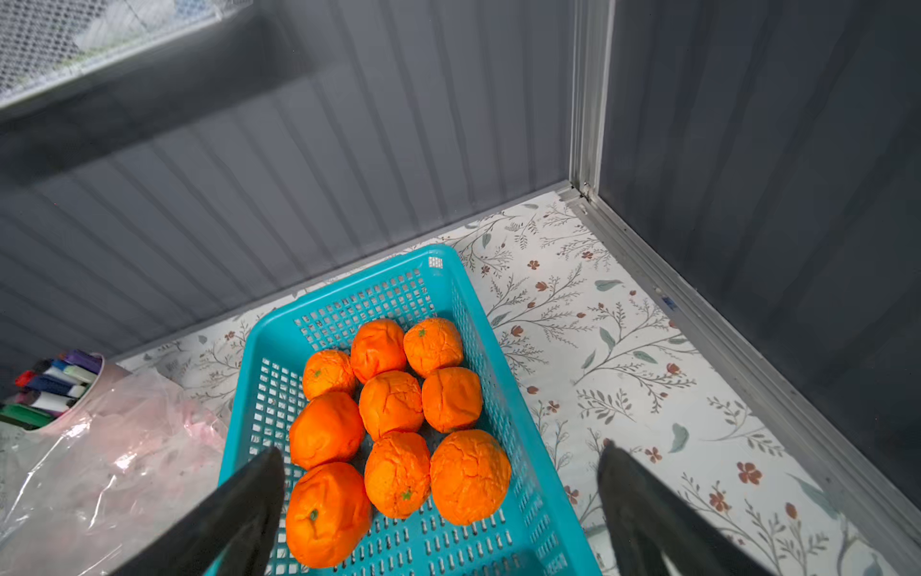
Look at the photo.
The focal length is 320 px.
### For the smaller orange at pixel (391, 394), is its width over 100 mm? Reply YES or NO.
NO.

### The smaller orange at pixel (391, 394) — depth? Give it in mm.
329 mm.

